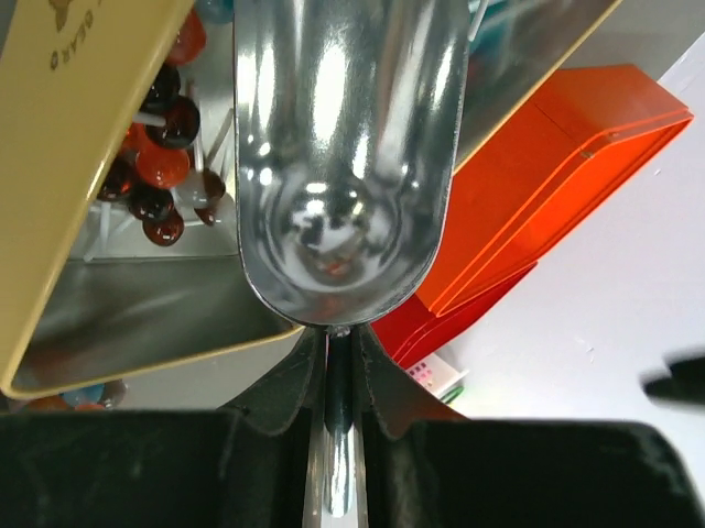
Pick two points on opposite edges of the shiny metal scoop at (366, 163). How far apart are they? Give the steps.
Actual span ≈ 5.6 cm
Endpoints: (238, 163), (453, 163)
Span in the image = 453 - 238 = 215 px
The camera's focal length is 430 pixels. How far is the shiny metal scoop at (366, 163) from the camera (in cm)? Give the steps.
Distance from the camera = focal length × actual span / span in the image = 430 × 5.6 / 215 = 11.2 cm
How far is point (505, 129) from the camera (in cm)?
24.6
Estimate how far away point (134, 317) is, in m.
0.15
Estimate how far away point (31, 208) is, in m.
0.09
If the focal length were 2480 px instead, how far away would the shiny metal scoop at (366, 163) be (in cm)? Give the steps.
Distance from the camera = focal length × actual span / span in the image = 2480 × 5.6 / 215 = 64.6 cm
